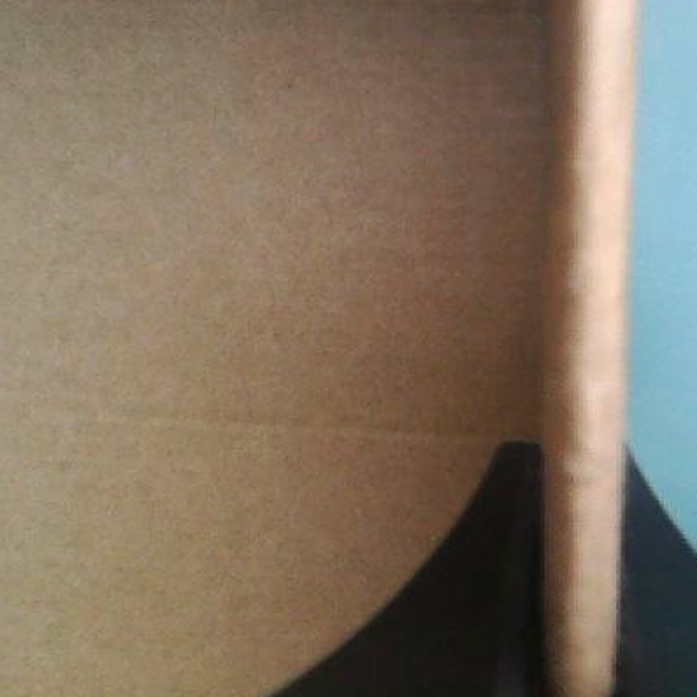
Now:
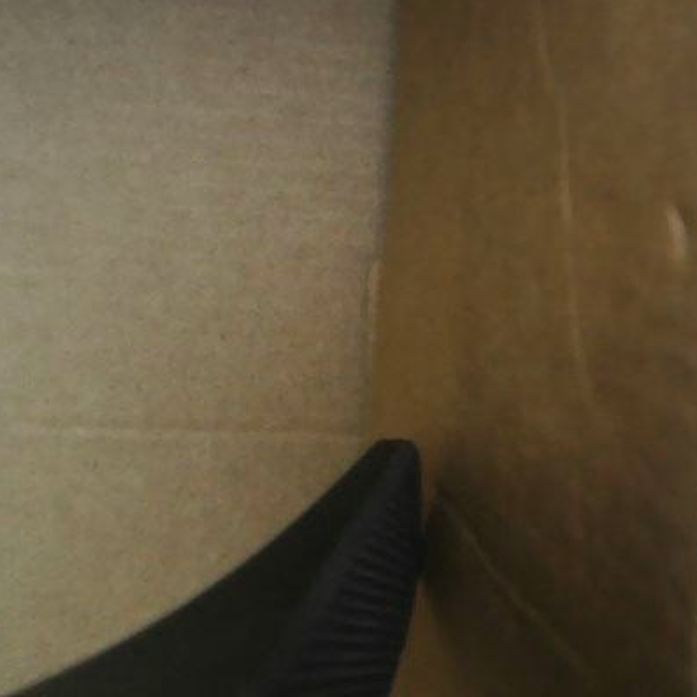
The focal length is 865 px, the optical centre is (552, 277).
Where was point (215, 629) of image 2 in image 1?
on the gripper
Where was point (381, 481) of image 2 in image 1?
on the gripper
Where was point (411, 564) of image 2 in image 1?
on the gripper
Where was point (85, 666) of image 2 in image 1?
on the gripper
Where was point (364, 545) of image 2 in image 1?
on the gripper
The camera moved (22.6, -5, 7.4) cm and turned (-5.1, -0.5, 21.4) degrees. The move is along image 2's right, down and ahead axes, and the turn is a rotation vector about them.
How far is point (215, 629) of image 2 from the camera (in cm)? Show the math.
Same point in image 1: it moves with the camera, so can't triangulate
Depth by eye ~ 7.4 cm
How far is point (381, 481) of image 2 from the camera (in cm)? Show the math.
Same point in image 1: it moves with the camera, so can't triangulate
Depth by eye ~ 10.3 cm
